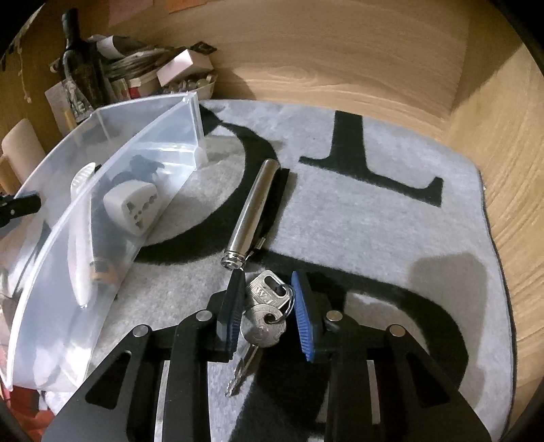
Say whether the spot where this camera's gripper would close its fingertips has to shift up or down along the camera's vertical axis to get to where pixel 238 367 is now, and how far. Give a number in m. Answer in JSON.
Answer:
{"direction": "down", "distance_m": 0.042}

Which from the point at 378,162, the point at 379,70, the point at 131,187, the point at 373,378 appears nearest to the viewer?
the point at 373,378

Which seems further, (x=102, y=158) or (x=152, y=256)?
(x=102, y=158)

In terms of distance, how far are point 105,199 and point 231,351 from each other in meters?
0.110

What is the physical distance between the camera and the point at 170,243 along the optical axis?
5.80 inches

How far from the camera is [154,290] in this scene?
124 millimetres

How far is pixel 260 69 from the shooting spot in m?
0.289

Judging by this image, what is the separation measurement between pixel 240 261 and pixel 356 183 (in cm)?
13.1

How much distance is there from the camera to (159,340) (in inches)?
2.49

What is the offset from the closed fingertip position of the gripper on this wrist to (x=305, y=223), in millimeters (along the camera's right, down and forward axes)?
(28, -38, 28)

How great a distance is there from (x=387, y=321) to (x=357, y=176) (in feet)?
0.450

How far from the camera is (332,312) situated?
0.250 feet

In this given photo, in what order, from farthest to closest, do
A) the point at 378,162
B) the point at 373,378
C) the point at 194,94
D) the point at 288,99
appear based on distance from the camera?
the point at 288,99 > the point at 378,162 > the point at 194,94 > the point at 373,378

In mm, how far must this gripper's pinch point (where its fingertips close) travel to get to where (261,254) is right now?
21

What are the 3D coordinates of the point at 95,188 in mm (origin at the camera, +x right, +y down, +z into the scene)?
(-97, -21, 88)

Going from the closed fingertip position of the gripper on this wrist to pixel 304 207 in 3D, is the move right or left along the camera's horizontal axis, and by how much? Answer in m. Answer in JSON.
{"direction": "right", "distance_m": 0.029}

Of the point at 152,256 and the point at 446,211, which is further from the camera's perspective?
the point at 446,211

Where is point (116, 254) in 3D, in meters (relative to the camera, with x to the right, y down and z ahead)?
(-0.106, 0.020, 0.118)

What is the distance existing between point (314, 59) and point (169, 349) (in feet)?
1.260

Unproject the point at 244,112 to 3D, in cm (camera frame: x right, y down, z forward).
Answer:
(-3.2, -16.3, 27.1)

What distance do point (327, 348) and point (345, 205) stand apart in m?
0.130

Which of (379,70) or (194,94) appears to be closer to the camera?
(194,94)

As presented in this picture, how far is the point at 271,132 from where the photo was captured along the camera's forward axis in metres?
0.236

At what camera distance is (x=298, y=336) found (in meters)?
0.108

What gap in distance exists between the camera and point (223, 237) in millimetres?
151

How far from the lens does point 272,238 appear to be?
150 mm

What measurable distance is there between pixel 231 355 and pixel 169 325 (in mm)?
70
